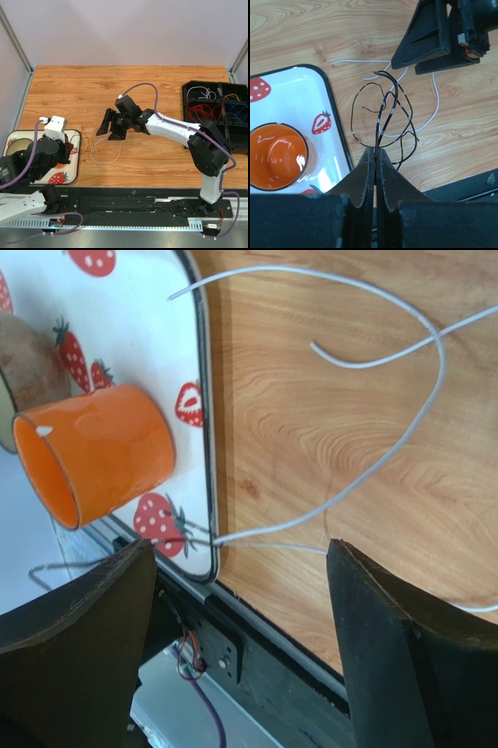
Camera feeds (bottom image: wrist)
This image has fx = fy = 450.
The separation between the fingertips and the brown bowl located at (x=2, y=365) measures 299 mm.
